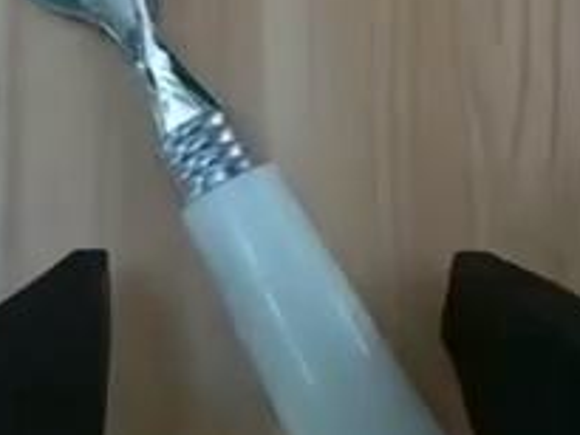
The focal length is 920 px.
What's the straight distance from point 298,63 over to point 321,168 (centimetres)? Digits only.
1.4
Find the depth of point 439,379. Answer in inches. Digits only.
4.3
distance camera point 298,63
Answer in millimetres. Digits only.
114
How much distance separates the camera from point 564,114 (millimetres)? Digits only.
113
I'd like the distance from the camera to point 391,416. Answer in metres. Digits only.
0.103
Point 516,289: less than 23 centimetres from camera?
Yes
